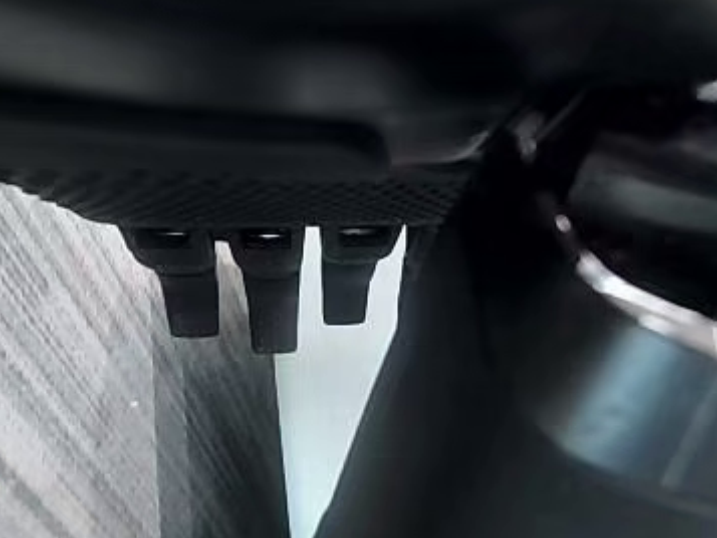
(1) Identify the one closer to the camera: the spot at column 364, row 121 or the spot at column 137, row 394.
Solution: The spot at column 364, row 121.
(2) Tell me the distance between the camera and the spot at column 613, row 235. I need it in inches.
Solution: 2.6in.
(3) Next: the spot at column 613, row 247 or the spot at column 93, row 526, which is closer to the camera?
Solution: The spot at column 613, row 247.
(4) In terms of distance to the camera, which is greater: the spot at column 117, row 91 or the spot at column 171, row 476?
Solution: The spot at column 171, row 476.
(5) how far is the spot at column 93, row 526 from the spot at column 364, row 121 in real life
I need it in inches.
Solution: 17.4in.
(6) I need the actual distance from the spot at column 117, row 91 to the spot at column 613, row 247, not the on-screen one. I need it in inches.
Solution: 2.1in.
